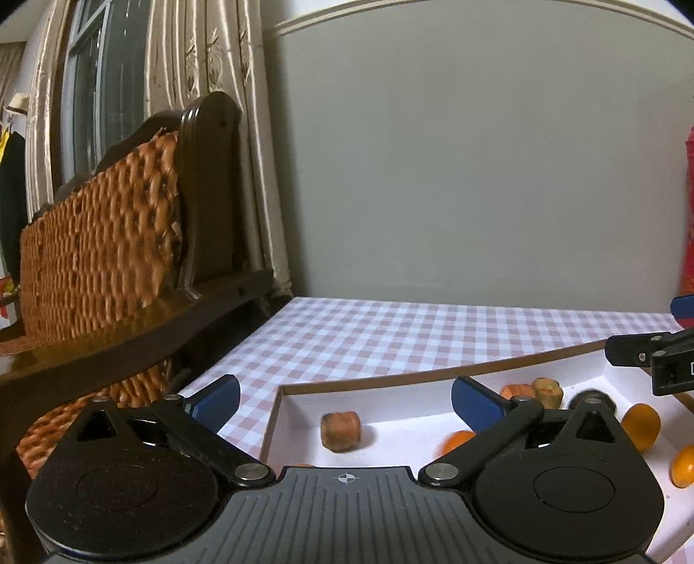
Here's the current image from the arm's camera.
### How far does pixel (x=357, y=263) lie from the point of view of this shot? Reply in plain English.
Maybe 584 millimeters.

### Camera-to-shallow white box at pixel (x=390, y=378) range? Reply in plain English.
The shallow white box at pixel (x=390, y=378) sits about 248 millimeters away.

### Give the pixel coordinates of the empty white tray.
I can't answer that: there isn't an empty white tray in the photo.

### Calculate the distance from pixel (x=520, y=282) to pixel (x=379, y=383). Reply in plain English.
About 359 millimeters apart.

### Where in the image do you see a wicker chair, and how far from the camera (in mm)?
(x=100, y=242), 551 millimeters

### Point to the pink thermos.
I can't tell, because I don't see any pink thermos.

